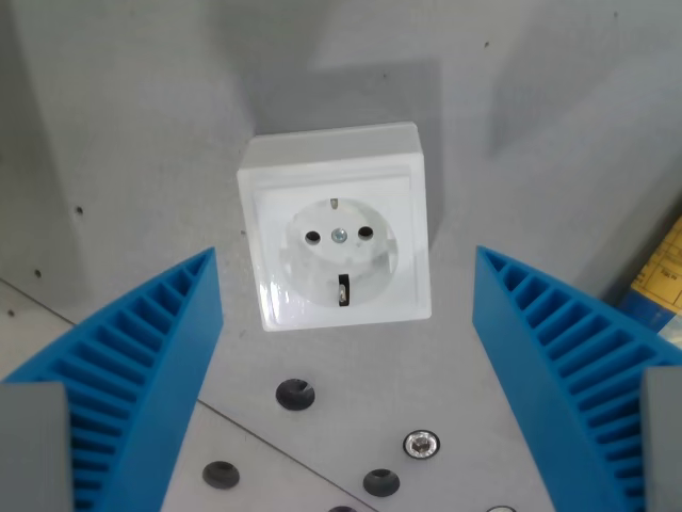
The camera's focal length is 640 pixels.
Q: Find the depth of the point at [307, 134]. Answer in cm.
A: Roughly 24.4 cm.
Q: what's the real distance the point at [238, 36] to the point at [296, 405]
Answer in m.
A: Straight line: 0.166 m.
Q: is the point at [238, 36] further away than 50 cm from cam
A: No.
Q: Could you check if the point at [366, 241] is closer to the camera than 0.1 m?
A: No.
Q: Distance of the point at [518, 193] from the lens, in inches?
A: I'd estimate 10.2 in.
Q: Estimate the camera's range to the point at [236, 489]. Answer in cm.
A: 32.7 cm.
